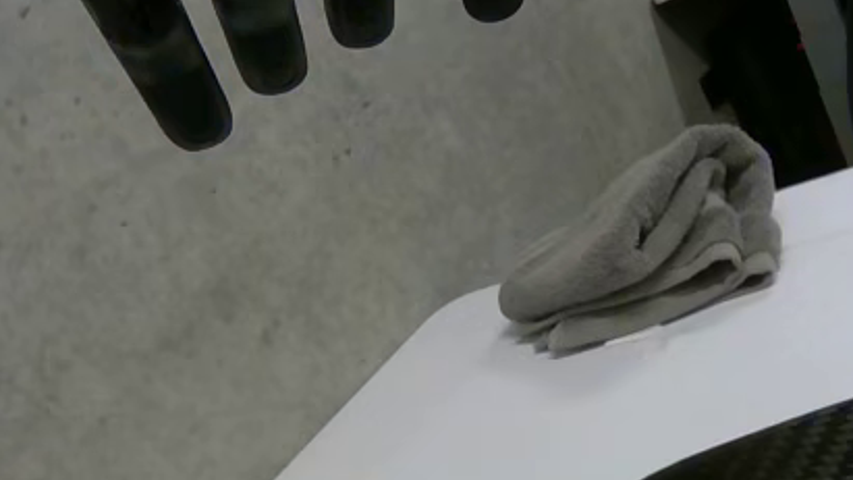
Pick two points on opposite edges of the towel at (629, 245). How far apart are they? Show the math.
Physical size ≈ 24.5 cm
Edges: (499, 299), (772, 187)
Size in the image = sqrt((772 - 499)^2 + (299 - 187)^2) = 295 px
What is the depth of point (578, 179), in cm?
130.5
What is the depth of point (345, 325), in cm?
87.1
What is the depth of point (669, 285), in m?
0.60
